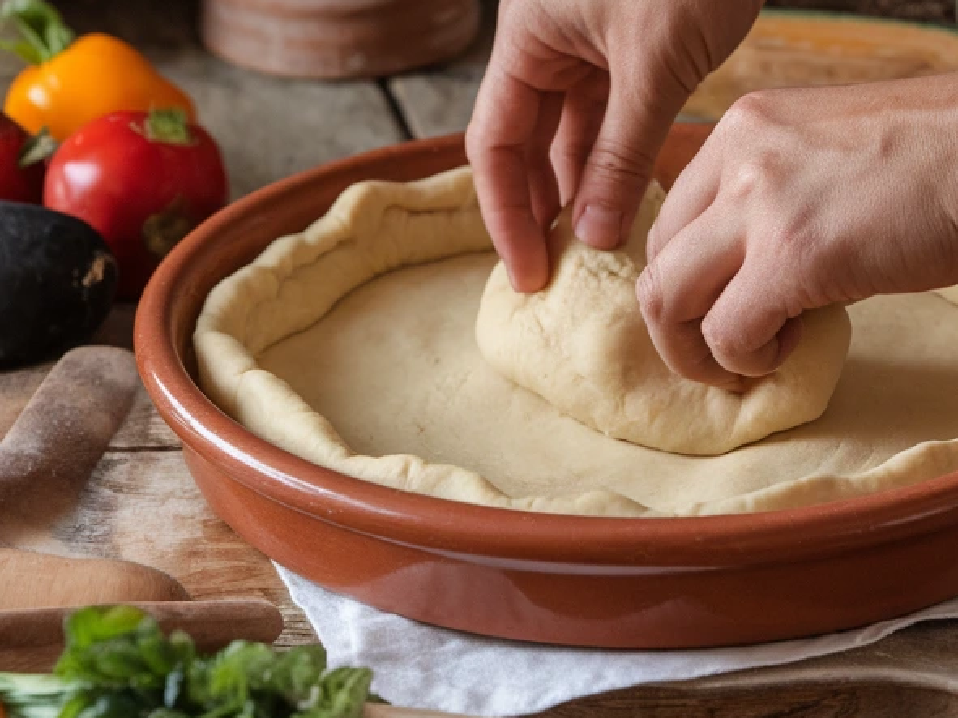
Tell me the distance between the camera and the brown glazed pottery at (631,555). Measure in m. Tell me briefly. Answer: Roughly 0.756 m from the viewpoint.
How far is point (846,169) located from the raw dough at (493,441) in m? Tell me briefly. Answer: It comes to 0.178 m.
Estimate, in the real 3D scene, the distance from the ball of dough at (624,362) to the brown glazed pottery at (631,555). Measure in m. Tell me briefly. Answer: ~0.130 m
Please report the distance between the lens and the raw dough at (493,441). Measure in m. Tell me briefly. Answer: Roughly 0.879 m from the viewpoint.
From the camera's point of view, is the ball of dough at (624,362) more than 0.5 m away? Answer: Yes.
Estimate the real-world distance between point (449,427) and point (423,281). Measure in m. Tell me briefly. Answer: My estimate is 0.105 m.
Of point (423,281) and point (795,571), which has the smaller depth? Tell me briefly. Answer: That would be point (795,571).
